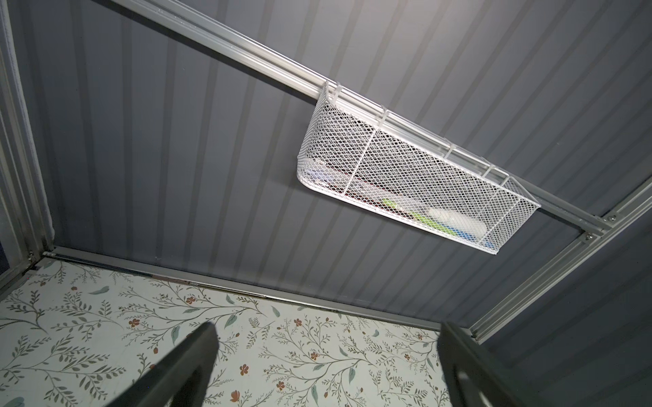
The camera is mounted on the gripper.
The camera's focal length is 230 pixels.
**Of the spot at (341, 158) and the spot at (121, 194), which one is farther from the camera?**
spot at (121, 194)

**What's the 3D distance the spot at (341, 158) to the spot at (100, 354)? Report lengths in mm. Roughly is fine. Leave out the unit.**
475

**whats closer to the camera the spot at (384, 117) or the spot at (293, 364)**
spot at (384, 117)

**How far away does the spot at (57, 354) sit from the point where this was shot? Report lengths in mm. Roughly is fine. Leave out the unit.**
342

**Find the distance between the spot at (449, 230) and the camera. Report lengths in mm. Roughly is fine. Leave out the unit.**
375

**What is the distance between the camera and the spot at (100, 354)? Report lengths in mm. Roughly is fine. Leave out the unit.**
361

